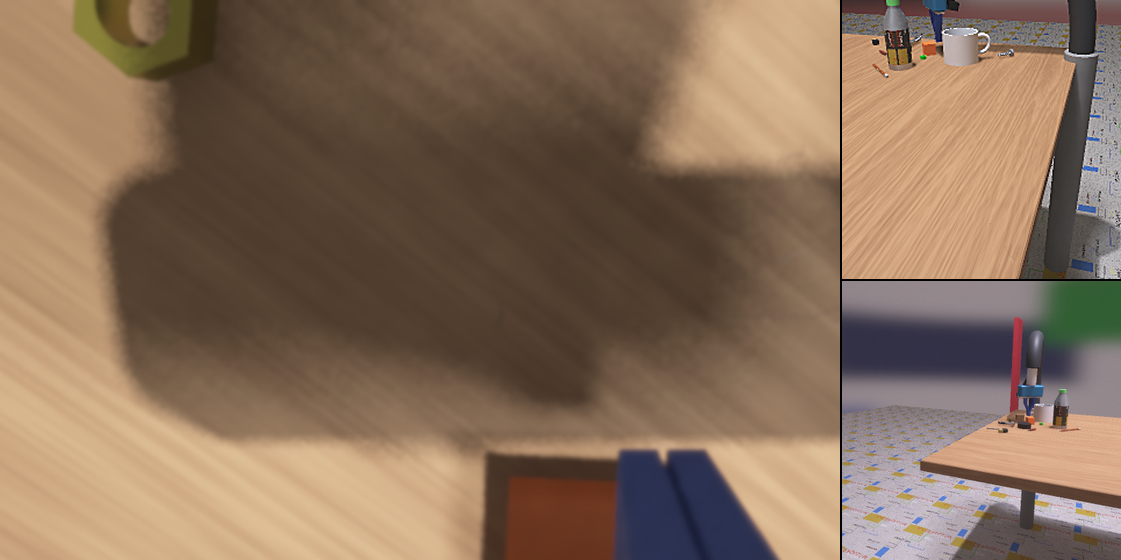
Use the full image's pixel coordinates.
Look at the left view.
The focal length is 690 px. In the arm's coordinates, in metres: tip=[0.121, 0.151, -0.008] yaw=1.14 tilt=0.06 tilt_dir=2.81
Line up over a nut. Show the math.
Nut: at (156, 60)
Where the gripper would land: (623, 409)
Gap right in the image ≈ -0.068 m
Gap up in the image ≈ 0.056 m
Image right, in the arm's axes = (cos(yaw), sin(yaw)) = (cos(1.14), sin(1.14)) = (0.418, 0.909)
Image up, in the arm's axes = (-sin(yaw), cos(yaw)) = (-0.909, 0.418)
Move = gap right × image right + gap up × image up = -0.068 × (0.418, 0.909) + 0.056 × (-0.909, 0.418) = (-0.079, -0.038) m
New position = tip + move = (0.121, 0.151) + (-0.079, -0.038) = (0.042, 0.113) m
Length of the move = √((-0.079)² + (-0.038)²) = 0.088 m
Lined up to begin with (within 0.02 m)? 0.088 ≥ 0.02, so no
